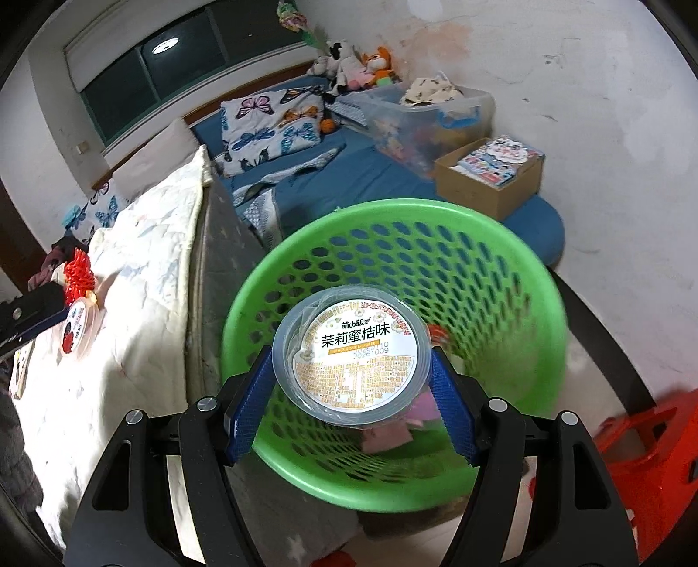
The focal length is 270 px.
Let me know the depth of the green perforated basket at [515, 279]. 0.204 m.
i need the depth for the round sealed cup at [351, 356] 0.116 m.
How far into the scene is pixel [345, 338], counting from the camera? 0.121 m.
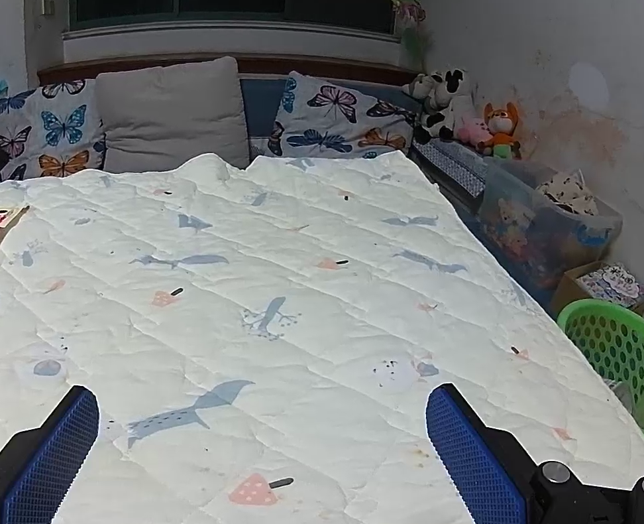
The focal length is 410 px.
Let me know the depth of pixel [590, 186]. 1.133 m.
i need the depth for pixel [1, 383] 0.240 m.
How far into the scene is pixel [280, 491], counting from the camera? 0.219 m.
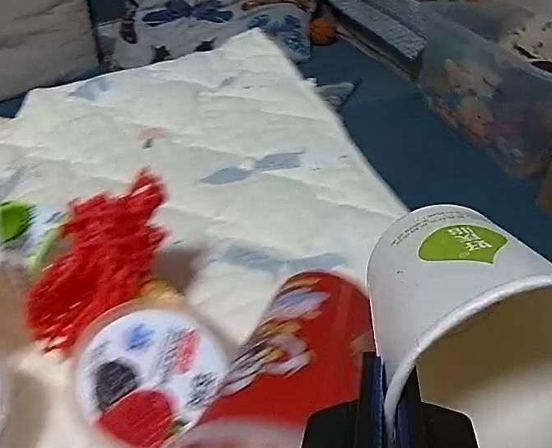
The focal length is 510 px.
Let me know the depth of the red tub at [292, 348]. 0.195 m.
i need the depth for pixel [171, 395] 0.231 m.
How far into the scene is the round lid at [152, 377], counting from the camera? 0.236 m.
